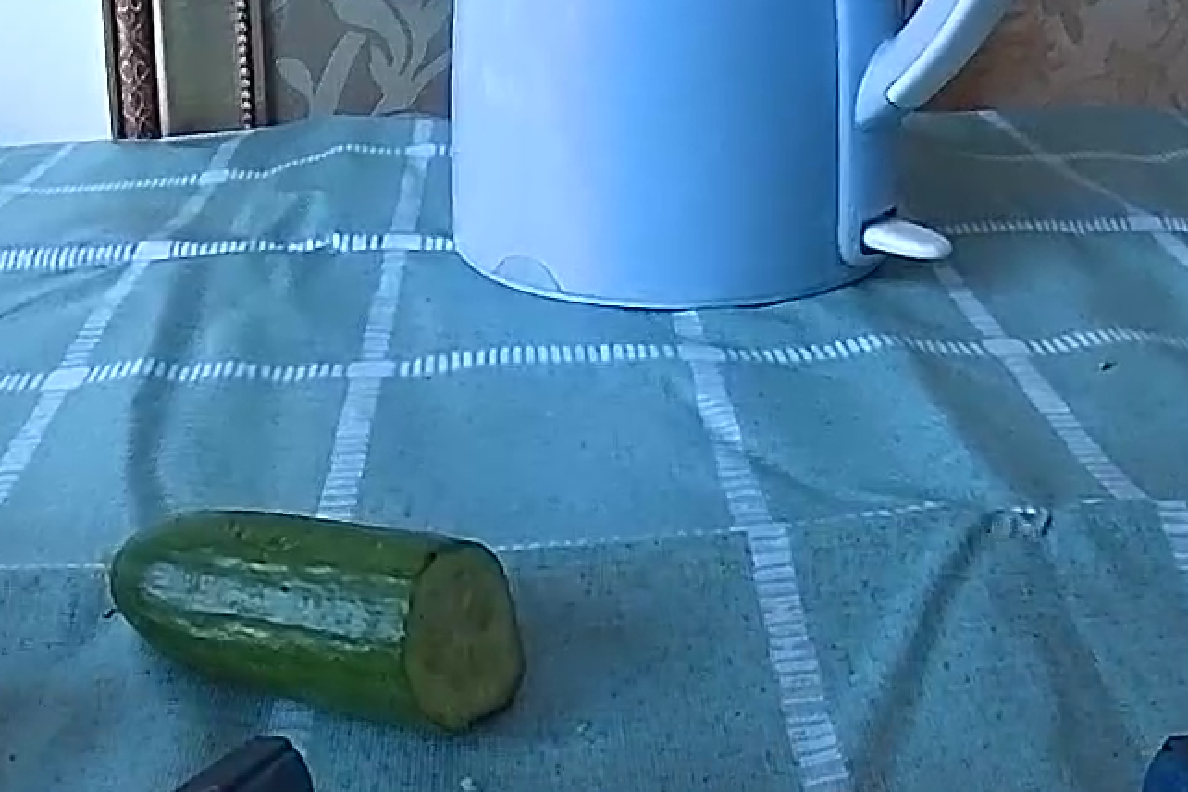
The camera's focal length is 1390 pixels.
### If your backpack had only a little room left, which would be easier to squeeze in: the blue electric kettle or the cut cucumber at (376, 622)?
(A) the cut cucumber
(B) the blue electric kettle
A

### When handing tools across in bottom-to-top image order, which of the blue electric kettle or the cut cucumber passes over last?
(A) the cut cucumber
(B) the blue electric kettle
B

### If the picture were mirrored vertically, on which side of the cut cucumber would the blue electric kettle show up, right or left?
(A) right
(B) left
A

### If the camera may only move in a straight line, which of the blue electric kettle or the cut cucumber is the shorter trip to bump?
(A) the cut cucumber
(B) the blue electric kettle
A

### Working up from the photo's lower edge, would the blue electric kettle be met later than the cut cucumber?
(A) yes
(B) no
A

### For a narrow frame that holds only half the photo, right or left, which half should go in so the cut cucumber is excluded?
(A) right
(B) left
A

